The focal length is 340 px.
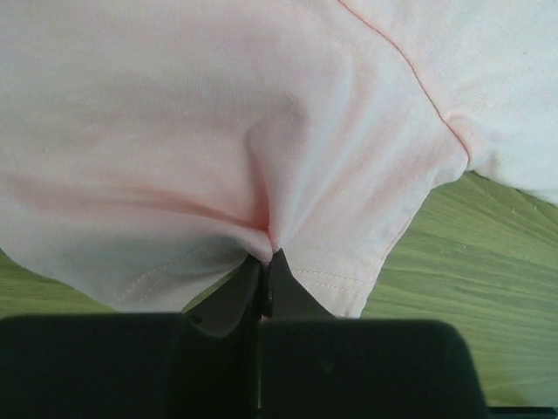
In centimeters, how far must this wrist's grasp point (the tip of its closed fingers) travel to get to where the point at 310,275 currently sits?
2.8

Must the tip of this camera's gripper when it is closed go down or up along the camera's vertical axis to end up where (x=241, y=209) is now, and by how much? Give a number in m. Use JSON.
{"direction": "up", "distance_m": 0.021}

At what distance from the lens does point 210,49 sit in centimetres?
10.9

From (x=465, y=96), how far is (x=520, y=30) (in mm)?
32

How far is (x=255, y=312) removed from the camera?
0.085 metres

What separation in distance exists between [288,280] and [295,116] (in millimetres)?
60

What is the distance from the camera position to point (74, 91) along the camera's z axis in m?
0.104

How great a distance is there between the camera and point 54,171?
113mm

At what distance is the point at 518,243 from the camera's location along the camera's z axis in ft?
0.671

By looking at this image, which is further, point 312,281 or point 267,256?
point 312,281

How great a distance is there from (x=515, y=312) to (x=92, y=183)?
0.906 ft

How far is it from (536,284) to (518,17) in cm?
17.9

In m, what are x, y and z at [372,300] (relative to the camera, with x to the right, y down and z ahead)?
(0.051, 0.048, 0.189)

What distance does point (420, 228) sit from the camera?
0.173 metres

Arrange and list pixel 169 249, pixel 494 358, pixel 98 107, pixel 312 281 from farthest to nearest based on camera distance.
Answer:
pixel 494 358, pixel 312 281, pixel 169 249, pixel 98 107

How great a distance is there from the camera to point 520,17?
136 millimetres

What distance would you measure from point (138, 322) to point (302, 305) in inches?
2.22

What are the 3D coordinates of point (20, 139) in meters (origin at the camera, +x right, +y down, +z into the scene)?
(-0.082, -0.023, 0.106)

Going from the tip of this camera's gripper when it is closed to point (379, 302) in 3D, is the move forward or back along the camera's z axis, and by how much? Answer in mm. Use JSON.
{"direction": "forward", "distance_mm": 42}

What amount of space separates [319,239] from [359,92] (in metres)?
0.065

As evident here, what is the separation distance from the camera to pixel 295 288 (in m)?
0.098

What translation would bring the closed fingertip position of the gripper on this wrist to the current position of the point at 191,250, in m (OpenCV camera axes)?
(-0.030, -0.004, -0.012)

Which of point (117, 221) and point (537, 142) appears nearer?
point (117, 221)

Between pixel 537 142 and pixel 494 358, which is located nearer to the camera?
pixel 537 142

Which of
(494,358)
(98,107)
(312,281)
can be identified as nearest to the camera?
(98,107)

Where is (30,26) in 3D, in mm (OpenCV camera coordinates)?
(-69, -52, 93)

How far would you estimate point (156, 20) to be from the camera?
0.332ft
